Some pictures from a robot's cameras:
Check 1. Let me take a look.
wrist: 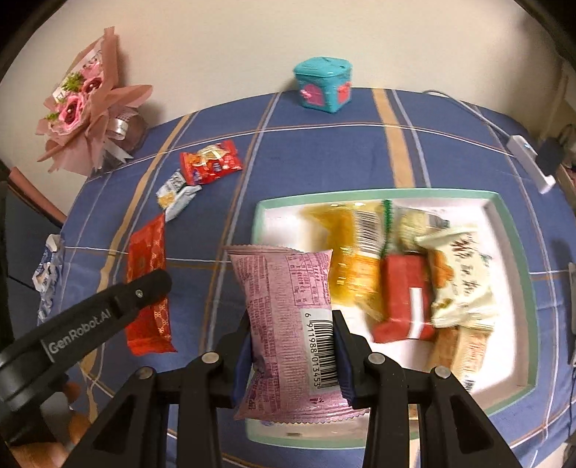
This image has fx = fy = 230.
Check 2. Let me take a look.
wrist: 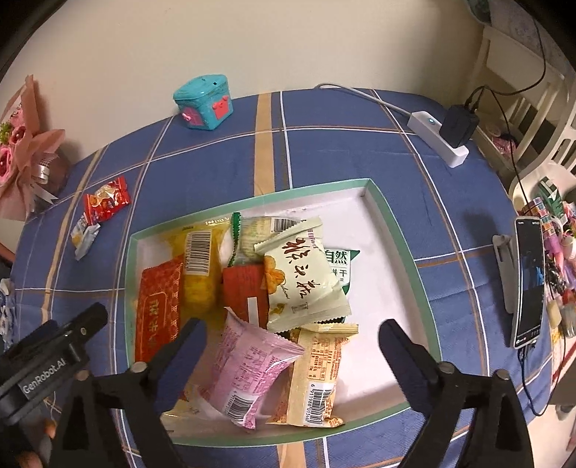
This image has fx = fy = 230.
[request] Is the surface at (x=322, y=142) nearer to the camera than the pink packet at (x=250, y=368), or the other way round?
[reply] It looks like the pink packet at (x=250, y=368) is nearer.
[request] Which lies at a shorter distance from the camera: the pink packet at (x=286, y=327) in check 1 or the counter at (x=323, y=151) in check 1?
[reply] That would be the pink packet.
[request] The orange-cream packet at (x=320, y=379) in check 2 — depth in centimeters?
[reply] The camera is 13.7 centimeters from the orange-cream packet at (x=320, y=379) in check 2.
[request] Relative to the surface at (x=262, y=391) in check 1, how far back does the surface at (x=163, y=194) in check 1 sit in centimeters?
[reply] The surface at (x=163, y=194) in check 1 is farther by 21.3 centimeters.
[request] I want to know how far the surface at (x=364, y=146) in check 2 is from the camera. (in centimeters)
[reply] Estimated at 30.3 centimeters.
